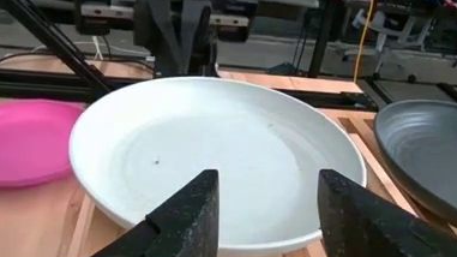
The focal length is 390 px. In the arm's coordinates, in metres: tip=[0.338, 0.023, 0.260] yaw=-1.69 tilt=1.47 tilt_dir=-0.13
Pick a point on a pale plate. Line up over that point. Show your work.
Pale plate: at (254, 119)
Where the gripper would land: below the picture
Gap right in the picture ≈ 0.015 m
Gap up in the picture ≈ 0.210 m
Picture right, in the arm's axes = (cos(yaw), sin(yaw)) = (cos(-1.69), sin(-1.69)) = (-0.119, -0.993)
Picture up, in the arm's axes = (-sin(yaw), cos(yaw)) = (0.993, -0.119)
Move = gap right * picture right + gap up * picture up = 0.015 * (-0.119, -0.993) + 0.210 * (0.993, -0.119) = (0.207, -0.040) m
Target = tip + move = (0.338, 0.023) + (0.207, -0.040) = (0.545, -0.017) m
Length of the move = sqrt(0.207^2 + (-0.040)^2) = 0.211 m
Lined up before moving (within 0.02 m)? 0.211 >= 0.02, so no
